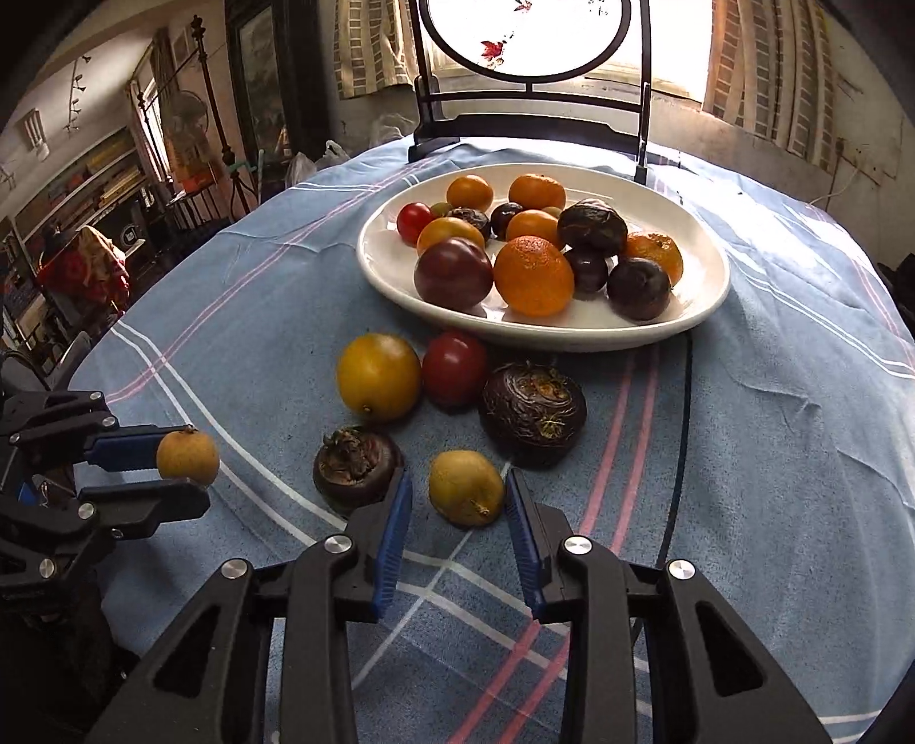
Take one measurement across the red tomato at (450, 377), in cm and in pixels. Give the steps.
Physical size ≈ 3.3 cm
Endpoints: (440, 407), (466, 334)
Size in pixels = √((466 − 440)² + (407 − 334)²) = 77 px
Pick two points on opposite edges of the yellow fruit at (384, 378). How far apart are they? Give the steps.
Physical size ≈ 3.7 cm
Endpoints: (335, 378), (421, 378)
Size in pixels = 421 − 335 = 86 px
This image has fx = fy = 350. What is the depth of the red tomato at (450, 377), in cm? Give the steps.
Distance from the camera = focal length × physical size / size in pixels = 350 × 3.3 / 77 = 15.0 cm
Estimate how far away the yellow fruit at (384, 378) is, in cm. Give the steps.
Distance from the camera = focal length × physical size / size in pixels = 350 × 3.7 / 86 = 15.1 cm
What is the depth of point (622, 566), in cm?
7.3
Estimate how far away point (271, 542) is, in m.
0.124
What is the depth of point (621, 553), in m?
0.110
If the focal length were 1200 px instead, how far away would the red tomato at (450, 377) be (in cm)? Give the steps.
Distance from the camera = focal length × physical size / size in pixels = 1200 × 3.3 / 77 = 51.4 cm
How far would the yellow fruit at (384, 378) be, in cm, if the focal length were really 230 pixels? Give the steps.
Distance from the camera = focal length × physical size / size in pixels = 230 × 3.7 / 86 = 9.9 cm
